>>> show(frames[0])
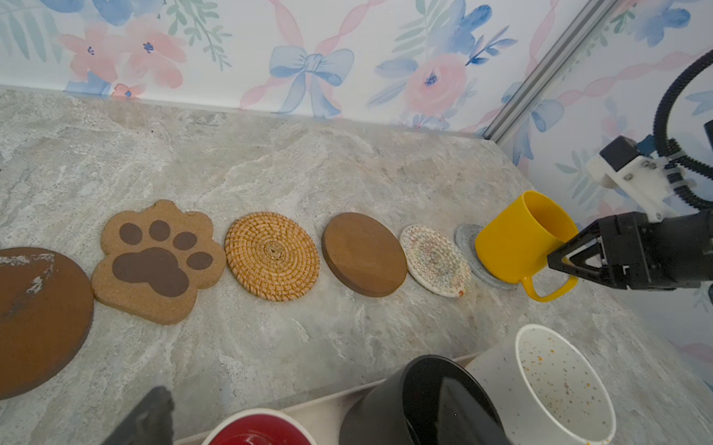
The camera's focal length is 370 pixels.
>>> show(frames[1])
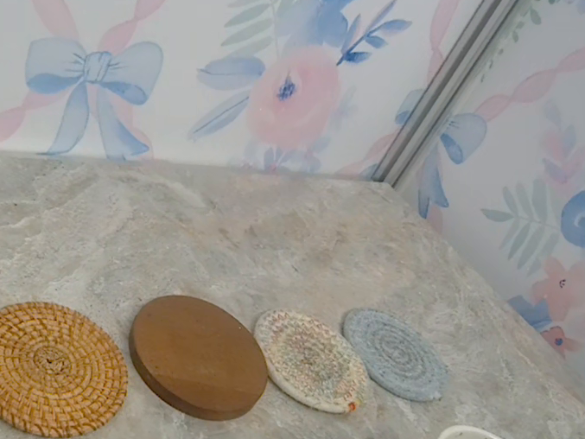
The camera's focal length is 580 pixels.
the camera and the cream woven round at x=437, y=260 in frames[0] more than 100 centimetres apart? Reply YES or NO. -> NO
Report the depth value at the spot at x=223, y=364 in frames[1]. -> 42 centimetres
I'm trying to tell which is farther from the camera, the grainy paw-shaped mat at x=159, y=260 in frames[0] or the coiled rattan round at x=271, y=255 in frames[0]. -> the coiled rattan round
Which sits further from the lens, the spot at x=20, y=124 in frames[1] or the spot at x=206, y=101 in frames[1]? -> the spot at x=206, y=101 in frames[1]
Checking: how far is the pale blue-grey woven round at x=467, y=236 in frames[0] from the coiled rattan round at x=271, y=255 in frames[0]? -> 31 centimetres
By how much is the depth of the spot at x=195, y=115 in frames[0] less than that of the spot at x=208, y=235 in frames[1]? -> 10 centimetres
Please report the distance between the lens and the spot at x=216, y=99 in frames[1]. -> 68 centimetres
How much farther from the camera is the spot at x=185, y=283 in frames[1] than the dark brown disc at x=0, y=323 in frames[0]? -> 27 centimetres
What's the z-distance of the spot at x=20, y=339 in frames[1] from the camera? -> 35 centimetres
